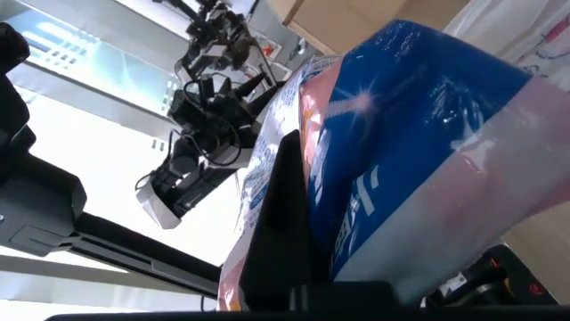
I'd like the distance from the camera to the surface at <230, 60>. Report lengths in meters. 1.572
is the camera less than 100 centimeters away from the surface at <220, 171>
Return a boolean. True
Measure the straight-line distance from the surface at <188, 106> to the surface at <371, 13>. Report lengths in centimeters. 55.6
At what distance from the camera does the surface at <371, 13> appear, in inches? 30.9
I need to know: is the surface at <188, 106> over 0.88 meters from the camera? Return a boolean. False
